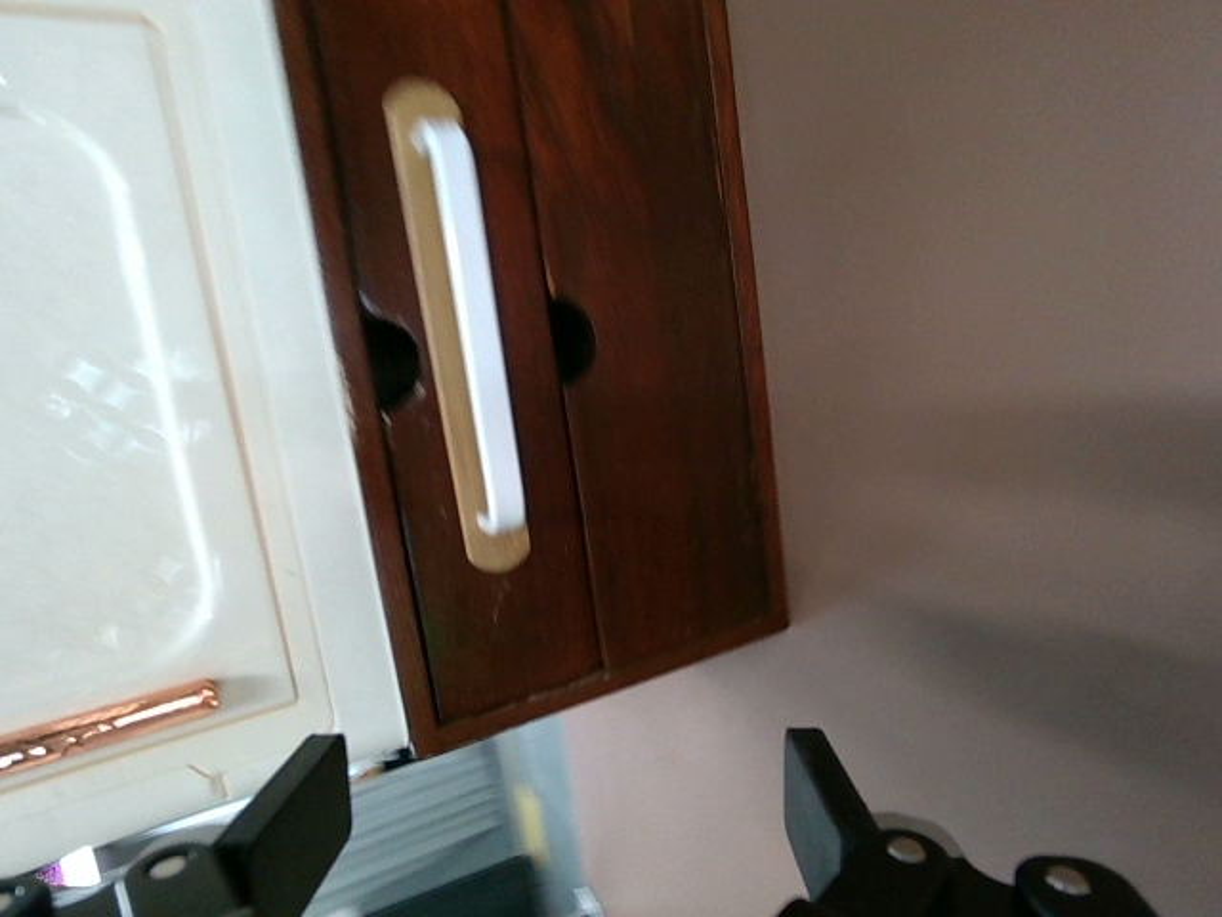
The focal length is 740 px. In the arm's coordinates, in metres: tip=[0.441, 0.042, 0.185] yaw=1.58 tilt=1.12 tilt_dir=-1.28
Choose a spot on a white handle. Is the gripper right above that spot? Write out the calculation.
White handle: pixel (440, 138)
Spot straight below the gripper: (1095, 518)
Error right in the picture ≈ -0.185 m
Error up in the picture ≈ 0.116 m
Picture right, in the arm's axes = (cos(yaw), sin(yaw)) = (cos(1.58), sin(1.58)) = (-0.009, 1.000)
Picture up, in the arm's axes = (-sin(yaw), cos(yaw)) = (-1.000, -0.009)
Move = error right * picture right + error up * picture up = -0.185 * (-0.009, 1.000) + 0.116 * (-1.000, -0.009) = (-0.114, -0.186) m
New position = tip + move = (0.441, 0.042) + (-0.114, -0.186) = (0.327, -0.144) m
Length of the move = sqrt((-0.114)^2 + (-0.186)^2) = 0.218 m
Lined up (within 0.02 m)? 0.218 >= 0.02, so no
